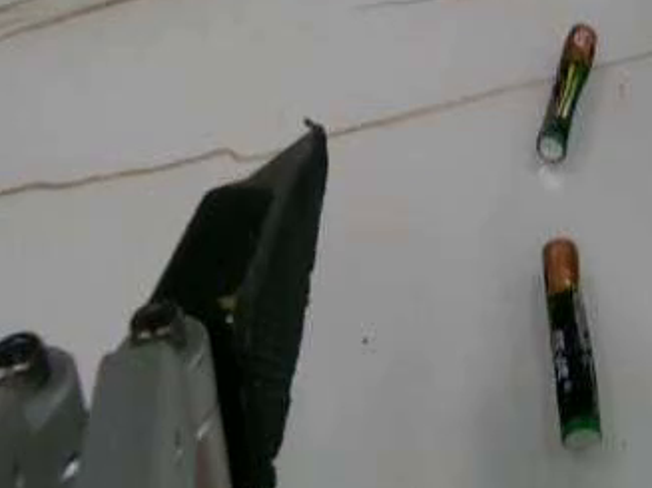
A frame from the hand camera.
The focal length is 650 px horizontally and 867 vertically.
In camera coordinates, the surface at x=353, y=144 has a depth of 21.9 cm.
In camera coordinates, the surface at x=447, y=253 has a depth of 18.9 cm.
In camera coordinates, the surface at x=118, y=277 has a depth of 21.5 cm.
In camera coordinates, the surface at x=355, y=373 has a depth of 17.8 cm.
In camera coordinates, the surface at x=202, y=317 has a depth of 9.4 cm.
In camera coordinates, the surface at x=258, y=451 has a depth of 9.7 cm.
